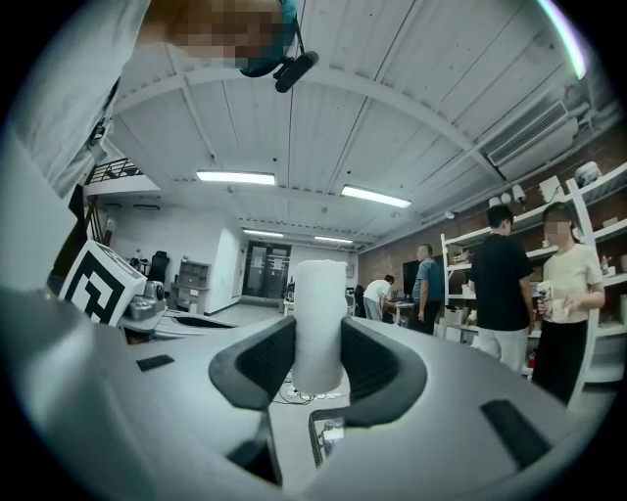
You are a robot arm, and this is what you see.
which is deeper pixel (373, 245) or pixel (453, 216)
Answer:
Pixel (373, 245).
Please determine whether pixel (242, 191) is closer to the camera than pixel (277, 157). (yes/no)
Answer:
No.
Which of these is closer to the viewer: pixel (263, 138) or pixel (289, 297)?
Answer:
Pixel (263, 138).
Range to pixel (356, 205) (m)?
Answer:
Roughly 2.91 m.
